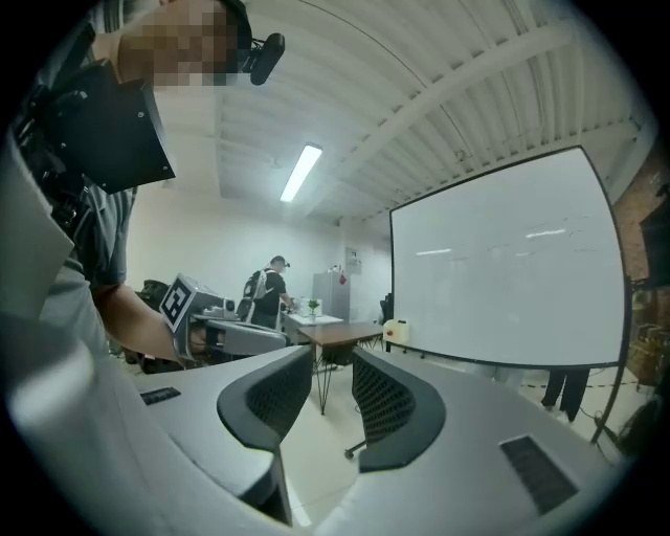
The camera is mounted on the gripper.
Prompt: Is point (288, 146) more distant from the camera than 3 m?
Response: no

